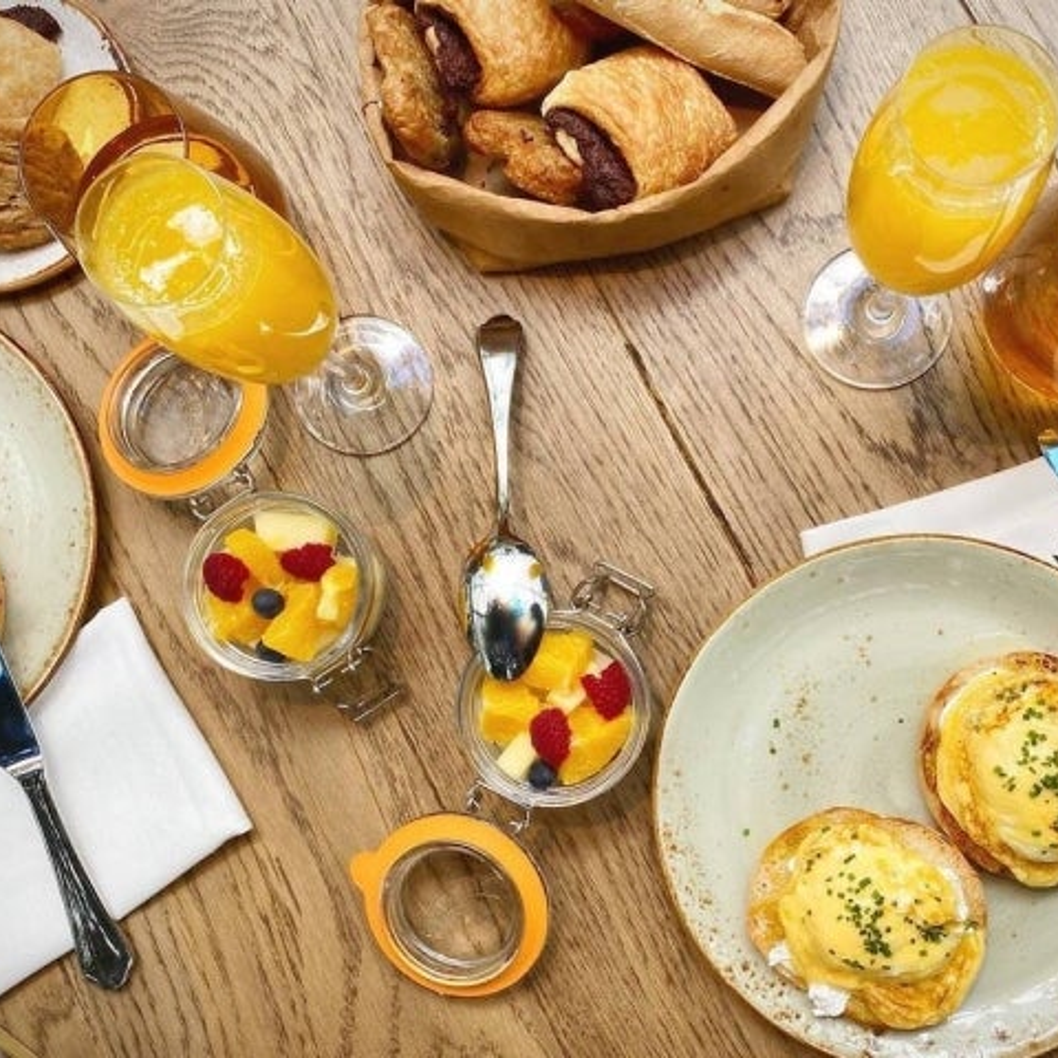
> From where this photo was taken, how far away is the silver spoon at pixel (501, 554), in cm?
Around 75.3 cm
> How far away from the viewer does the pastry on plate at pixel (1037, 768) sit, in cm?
Around 70.0 cm
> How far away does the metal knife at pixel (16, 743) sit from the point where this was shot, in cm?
Around 75.4 cm
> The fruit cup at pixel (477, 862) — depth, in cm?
Around 76.8 cm
